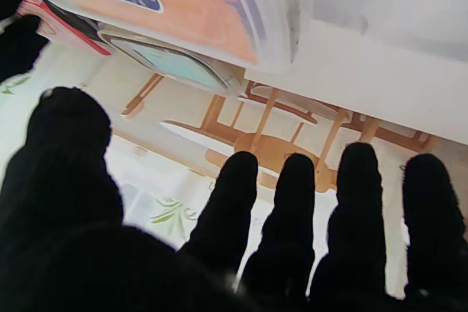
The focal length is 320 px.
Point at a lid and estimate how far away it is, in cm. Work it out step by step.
Position in the image: (192, 68)
Edge pixels: (102, 38), (240, 85)
Size in the image = √((240 - 102)² + (85 - 38)²) = 146 px
Real size ≈ 16.9 cm
Distance = focal length · real size / size in the image = 320 · 16.9 / 146 = 37.0 cm
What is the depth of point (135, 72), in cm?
69.1
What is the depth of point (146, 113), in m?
0.645
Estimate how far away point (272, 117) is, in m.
0.575
